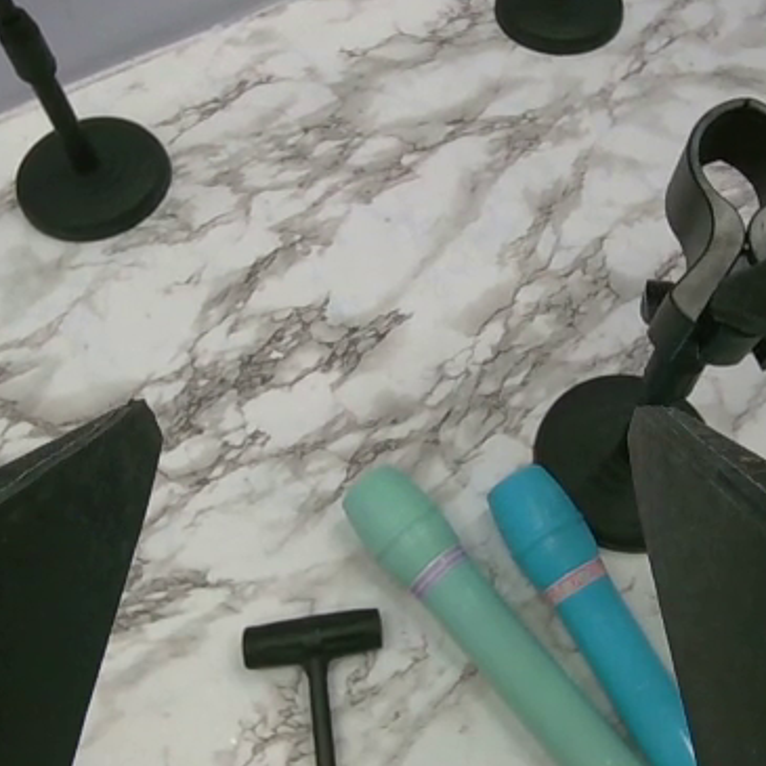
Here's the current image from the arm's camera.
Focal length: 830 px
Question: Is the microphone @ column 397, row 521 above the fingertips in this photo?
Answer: no

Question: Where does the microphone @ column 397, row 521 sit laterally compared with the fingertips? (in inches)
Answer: left: 0.5 in

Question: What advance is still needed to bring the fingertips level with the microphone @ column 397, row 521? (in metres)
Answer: 0.119 m

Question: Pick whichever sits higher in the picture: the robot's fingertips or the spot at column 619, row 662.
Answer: the robot's fingertips

